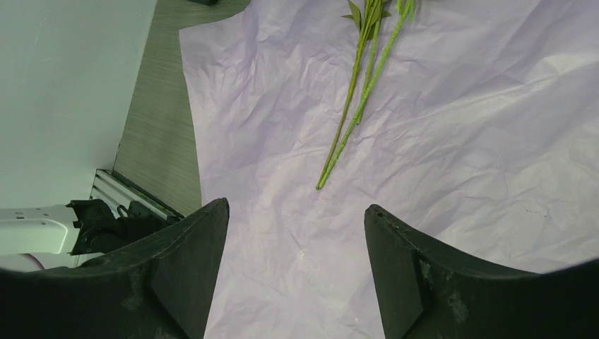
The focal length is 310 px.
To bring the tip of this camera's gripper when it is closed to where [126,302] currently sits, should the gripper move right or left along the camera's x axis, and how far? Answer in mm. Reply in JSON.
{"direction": "left", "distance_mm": 33}

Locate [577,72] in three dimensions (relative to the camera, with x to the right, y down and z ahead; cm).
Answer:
(22.6, -8.0, 24.8)

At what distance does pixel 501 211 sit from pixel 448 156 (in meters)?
0.070

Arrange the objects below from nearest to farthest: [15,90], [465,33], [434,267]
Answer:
1. [434,267]
2. [465,33]
3. [15,90]

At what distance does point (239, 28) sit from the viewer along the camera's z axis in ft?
1.679

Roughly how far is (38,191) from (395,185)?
80.1 centimetres

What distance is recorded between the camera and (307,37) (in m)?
0.430

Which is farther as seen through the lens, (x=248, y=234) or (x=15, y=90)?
(x=15, y=90)

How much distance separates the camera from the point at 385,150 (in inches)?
14.02

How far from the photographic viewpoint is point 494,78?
11.47 inches

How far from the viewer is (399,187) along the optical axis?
0.342 meters

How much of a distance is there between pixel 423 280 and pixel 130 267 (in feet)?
0.227

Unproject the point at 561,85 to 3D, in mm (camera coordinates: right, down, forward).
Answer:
(219, -72, 254)

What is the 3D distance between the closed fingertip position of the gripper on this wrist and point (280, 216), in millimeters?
289

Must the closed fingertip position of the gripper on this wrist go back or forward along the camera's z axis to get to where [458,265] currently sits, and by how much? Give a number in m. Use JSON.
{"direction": "back", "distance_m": 0.080}

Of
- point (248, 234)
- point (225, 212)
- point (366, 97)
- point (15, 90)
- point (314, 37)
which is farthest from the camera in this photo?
point (15, 90)

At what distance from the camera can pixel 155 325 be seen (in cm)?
7.4

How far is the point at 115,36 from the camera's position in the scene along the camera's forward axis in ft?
2.397

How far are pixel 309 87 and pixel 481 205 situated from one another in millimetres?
260

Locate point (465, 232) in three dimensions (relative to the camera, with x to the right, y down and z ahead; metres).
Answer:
(0.158, 0.060, 0.291)

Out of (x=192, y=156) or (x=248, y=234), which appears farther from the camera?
(x=192, y=156)

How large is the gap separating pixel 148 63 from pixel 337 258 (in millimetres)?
619

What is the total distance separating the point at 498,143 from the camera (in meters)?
0.281

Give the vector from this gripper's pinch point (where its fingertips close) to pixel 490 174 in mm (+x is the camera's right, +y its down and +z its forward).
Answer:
(180, -13, 133)

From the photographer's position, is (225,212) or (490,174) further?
(490,174)

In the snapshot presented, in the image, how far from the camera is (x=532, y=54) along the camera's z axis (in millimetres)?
272

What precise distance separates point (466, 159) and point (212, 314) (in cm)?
42.8
